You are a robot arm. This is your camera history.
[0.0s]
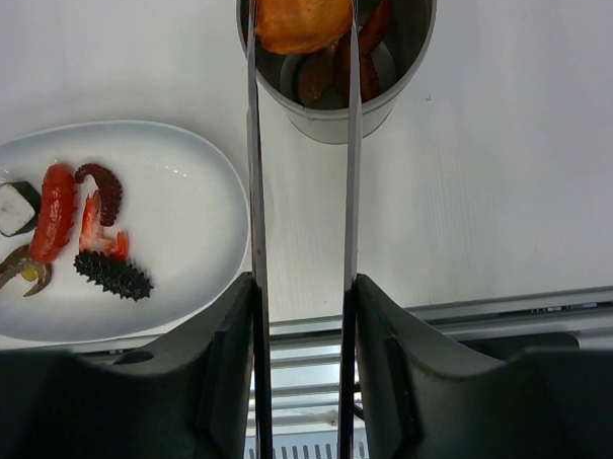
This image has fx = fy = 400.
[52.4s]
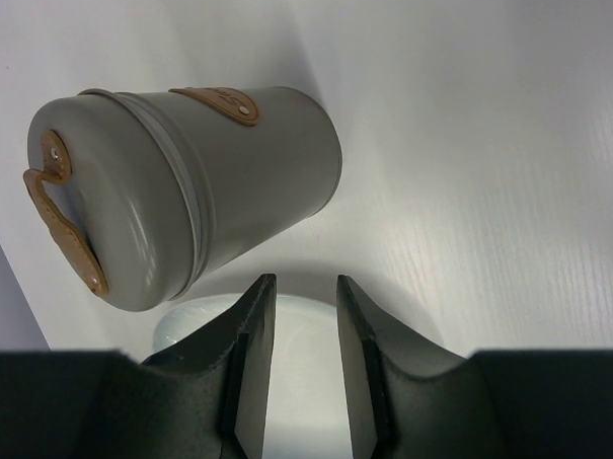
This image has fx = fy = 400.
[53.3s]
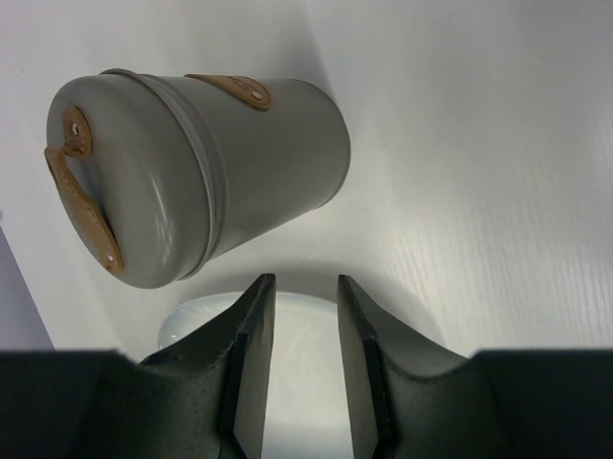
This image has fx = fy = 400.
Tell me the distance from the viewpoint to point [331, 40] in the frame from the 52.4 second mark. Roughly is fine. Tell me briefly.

Estimated at 263 mm.

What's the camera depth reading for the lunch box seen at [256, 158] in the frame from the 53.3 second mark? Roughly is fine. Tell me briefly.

203 mm or so.

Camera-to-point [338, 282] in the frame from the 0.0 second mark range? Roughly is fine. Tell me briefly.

374 mm or so.

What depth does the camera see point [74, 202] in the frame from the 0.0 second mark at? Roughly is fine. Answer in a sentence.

Point [74, 202] in the frame from the 0.0 second mark sits about 378 mm away.

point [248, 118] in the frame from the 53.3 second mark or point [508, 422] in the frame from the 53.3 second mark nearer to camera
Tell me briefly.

Point [508, 422] in the frame from the 53.3 second mark.

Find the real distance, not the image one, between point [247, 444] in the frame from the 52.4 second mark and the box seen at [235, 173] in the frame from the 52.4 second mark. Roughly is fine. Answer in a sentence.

I get 127 mm.

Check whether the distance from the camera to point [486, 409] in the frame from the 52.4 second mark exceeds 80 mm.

No

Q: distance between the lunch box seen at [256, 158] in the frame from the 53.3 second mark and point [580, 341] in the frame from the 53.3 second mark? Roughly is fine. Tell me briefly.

Roughly 230 mm in a straight line.

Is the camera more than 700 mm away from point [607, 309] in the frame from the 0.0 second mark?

No

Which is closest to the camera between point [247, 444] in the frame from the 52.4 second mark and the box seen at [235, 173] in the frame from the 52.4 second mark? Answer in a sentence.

Point [247, 444] in the frame from the 52.4 second mark is closer.

